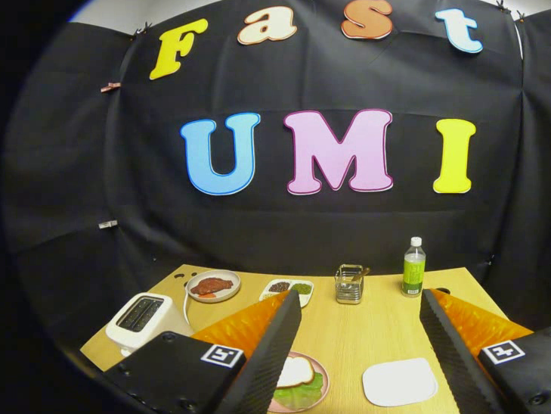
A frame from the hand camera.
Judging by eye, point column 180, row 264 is 44 inches from the camera.
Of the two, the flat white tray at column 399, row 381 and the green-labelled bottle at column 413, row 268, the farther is the green-labelled bottle.
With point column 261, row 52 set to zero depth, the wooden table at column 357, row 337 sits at -11 inches.
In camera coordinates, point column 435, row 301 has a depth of 4 inches.
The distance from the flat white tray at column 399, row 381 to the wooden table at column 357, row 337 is 7 inches.
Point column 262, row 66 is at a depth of 31 inches.
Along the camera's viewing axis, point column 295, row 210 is 35 inches out.
